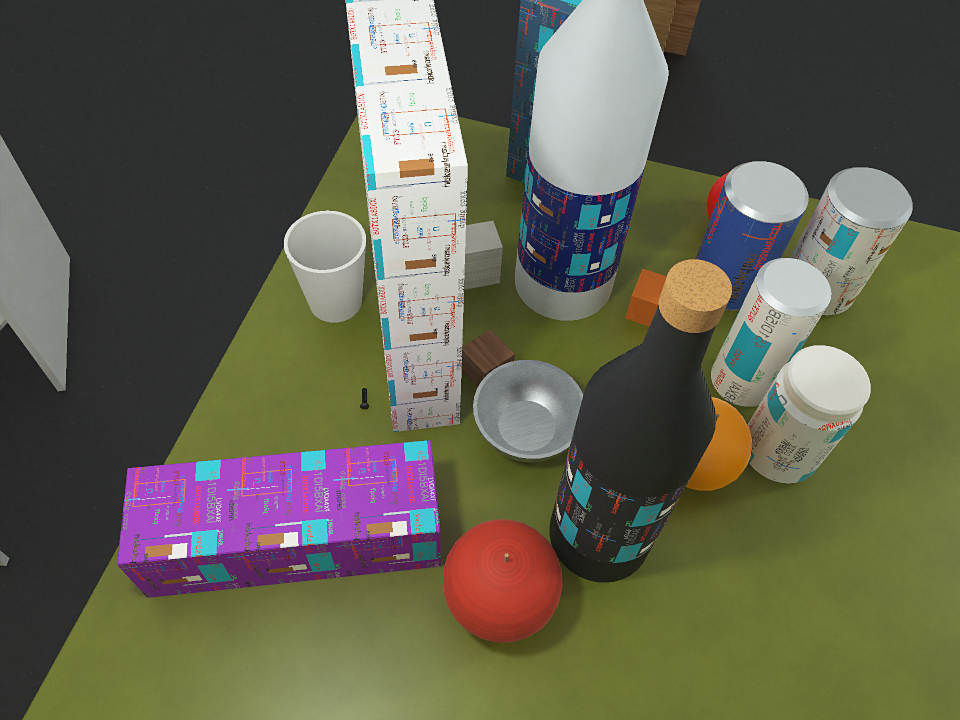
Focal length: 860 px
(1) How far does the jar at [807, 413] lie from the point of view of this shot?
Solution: 592 millimetres.
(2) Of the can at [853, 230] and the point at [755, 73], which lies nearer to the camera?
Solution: The can at [853, 230].
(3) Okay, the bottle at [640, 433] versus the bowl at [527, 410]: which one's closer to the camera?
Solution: The bottle.
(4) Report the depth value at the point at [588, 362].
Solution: 729 millimetres.
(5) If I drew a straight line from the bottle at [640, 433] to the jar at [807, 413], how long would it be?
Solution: 193 millimetres.
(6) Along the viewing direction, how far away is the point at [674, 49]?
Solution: 2314 millimetres.
